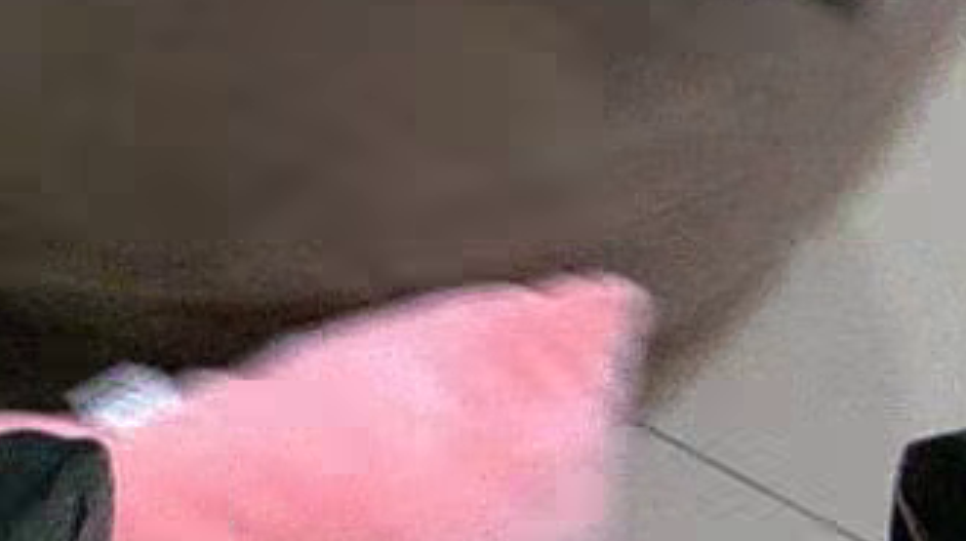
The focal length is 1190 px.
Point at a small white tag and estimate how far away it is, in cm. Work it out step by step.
Pixel: (127, 396)
Endpoints: (82, 419), (166, 377)
Apparent span = sqrt((166 - 82)^2 + (419 - 377)^2) = 94 px
Real span: about 3.6 cm
Depth = focal length * real span / apparent span = 1190 * 3.6 / 94 = 45.6 cm
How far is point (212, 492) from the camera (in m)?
0.44
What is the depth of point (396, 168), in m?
0.47
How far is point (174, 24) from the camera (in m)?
0.48
